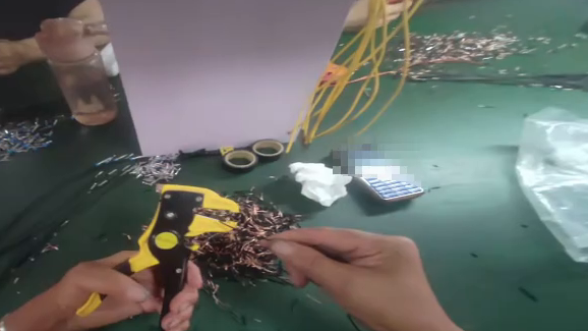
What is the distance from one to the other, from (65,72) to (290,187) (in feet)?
1.30

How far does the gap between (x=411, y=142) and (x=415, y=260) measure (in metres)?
0.38

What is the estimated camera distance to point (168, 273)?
234 mm

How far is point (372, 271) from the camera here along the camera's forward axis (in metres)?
0.23

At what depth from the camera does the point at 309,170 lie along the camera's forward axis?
478 millimetres

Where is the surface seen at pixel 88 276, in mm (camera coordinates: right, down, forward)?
(-147, 109, 198)

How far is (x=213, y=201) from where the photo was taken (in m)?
0.26

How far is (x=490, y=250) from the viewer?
0.46 m

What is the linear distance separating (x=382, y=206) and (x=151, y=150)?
12.89 inches

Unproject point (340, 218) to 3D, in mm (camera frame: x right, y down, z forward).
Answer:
(54, 88, 446)

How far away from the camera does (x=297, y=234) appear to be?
25.0cm

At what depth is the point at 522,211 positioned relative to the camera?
0.52 m

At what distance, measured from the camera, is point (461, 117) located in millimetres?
658

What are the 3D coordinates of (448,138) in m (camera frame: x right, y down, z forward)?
(0.201, -0.042, 0.614)

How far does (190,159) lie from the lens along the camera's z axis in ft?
1.56
